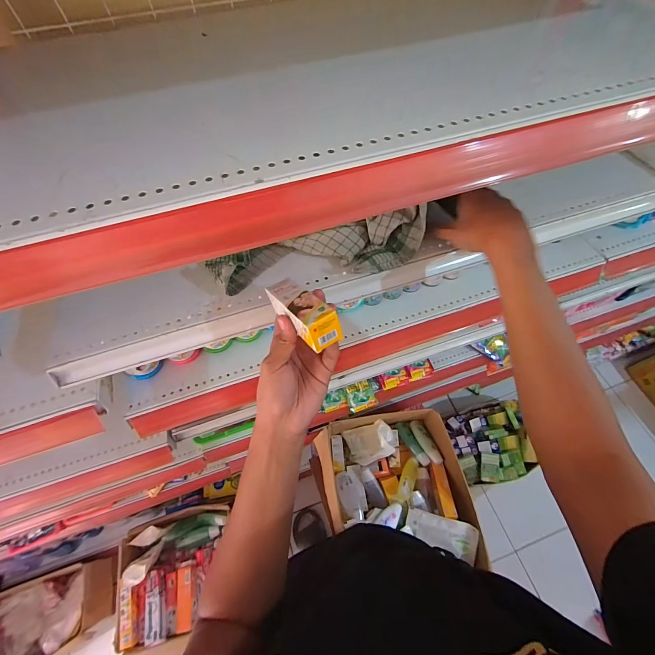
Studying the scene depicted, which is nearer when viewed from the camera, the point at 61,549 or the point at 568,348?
the point at 568,348

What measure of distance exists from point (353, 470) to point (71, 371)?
777 mm

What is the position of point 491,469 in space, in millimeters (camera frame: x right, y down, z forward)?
(581, 503, 1179)

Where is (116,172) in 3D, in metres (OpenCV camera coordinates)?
(-0.352, -0.259, 0.554)

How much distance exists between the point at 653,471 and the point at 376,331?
1707mm

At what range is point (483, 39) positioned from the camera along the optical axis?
0.564 metres

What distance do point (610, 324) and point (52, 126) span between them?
5.368 feet

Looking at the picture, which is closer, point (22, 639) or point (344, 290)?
point (344, 290)

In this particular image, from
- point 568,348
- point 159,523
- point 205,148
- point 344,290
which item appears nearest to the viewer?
point 568,348

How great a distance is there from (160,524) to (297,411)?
1.015m

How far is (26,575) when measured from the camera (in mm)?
1195

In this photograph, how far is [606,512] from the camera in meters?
0.287

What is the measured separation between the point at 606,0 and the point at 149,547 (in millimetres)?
1659

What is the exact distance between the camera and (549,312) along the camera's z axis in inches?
13.03

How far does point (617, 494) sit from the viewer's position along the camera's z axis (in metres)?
0.287

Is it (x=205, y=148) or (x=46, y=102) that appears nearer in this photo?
(x=46, y=102)

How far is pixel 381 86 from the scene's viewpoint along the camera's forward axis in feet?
1.849

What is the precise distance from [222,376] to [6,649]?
1.414m

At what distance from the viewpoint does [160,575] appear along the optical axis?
98.8 cm

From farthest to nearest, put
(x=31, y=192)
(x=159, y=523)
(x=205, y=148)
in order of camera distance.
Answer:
(x=159, y=523)
(x=205, y=148)
(x=31, y=192)

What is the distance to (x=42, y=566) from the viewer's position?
3.854 ft

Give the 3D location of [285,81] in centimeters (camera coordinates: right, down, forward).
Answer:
(-6.7, -38.8, 52.3)

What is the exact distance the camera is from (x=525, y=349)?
34.3cm
